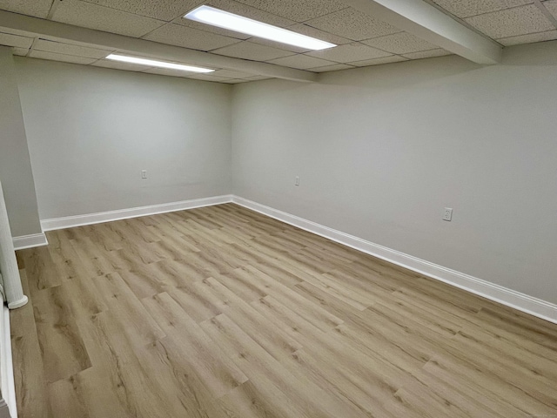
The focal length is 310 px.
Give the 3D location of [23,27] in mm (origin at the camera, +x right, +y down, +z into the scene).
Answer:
(-1799, -1278, 2176)

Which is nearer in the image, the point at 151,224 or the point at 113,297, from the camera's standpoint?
the point at 113,297

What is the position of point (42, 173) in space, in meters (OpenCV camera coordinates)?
(-3.09, -0.46, 4.04)

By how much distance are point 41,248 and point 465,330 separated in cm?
445

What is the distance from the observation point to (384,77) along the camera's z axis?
338cm

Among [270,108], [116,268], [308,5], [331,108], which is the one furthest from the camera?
[270,108]

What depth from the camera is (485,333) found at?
7.82ft

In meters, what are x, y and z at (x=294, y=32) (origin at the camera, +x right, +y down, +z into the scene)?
(0.12, -1.34, 2.34)

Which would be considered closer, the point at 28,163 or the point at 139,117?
the point at 28,163

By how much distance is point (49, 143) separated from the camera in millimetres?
4004

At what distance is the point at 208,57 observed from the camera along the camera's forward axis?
3094mm

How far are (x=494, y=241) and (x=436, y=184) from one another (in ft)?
2.40

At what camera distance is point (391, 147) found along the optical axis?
3.45 metres

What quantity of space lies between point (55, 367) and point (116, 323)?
1.55 feet

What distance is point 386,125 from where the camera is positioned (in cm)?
345

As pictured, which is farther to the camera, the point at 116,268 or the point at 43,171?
the point at 43,171

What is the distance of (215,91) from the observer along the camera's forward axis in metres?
5.38

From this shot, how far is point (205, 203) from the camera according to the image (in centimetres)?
570

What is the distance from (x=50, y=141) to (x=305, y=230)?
361 centimetres

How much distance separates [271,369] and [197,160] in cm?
419

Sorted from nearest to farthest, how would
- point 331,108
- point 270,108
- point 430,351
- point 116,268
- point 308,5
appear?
1. point 308,5
2. point 430,351
3. point 116,268
4. point 331,108
5. point 270,108

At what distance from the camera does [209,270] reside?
326cm

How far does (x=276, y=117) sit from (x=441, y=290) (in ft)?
10.8
